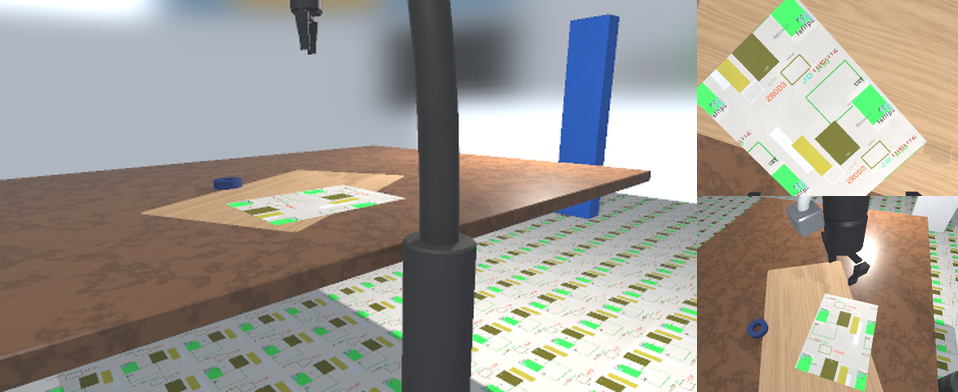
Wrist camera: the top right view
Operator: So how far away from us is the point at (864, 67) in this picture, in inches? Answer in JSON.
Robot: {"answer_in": 16}
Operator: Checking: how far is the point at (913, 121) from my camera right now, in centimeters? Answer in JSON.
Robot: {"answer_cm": 43}
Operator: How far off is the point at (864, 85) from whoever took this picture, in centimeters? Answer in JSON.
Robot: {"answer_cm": 42}
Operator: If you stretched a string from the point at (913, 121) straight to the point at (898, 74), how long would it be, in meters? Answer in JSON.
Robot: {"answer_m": 0.07}
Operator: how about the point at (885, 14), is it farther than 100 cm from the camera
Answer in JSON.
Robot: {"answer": false}
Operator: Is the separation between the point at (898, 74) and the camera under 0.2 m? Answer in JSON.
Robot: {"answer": false}
